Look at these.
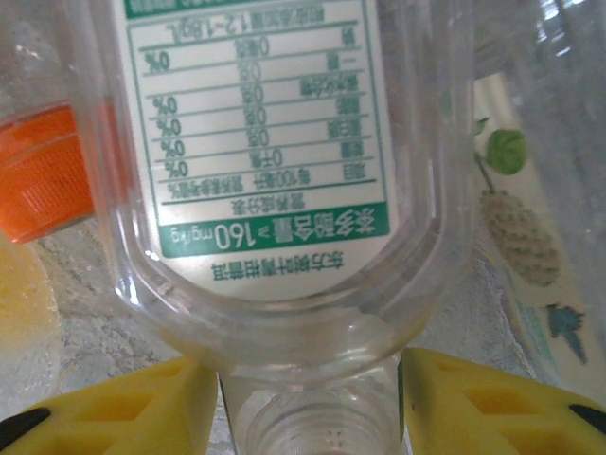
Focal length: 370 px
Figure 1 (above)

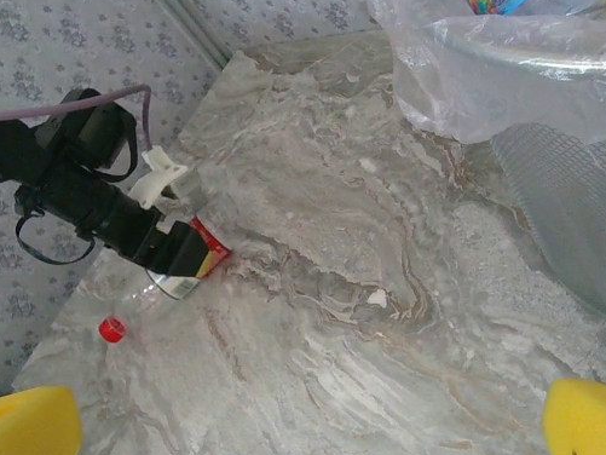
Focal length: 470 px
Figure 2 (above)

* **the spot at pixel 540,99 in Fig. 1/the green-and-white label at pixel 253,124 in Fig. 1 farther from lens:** spot at pixel 540,99 in Fig. 1
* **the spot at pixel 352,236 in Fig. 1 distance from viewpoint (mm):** 46
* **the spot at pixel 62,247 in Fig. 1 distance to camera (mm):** 107
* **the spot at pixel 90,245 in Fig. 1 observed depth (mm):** 107
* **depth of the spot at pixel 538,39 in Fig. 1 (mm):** 96
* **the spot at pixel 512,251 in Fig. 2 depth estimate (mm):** 415
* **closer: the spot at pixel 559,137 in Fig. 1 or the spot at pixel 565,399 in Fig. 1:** spot at pixel 565,399 in Fig. 1
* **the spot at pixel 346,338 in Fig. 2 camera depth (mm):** 455
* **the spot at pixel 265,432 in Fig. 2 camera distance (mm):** 446
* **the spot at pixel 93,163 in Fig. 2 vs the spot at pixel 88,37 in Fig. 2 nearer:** spot at pixel 93,163 in Fig. 2
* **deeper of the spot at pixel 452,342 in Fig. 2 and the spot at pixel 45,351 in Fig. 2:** spot at pixel 45,351 in Fig. 2
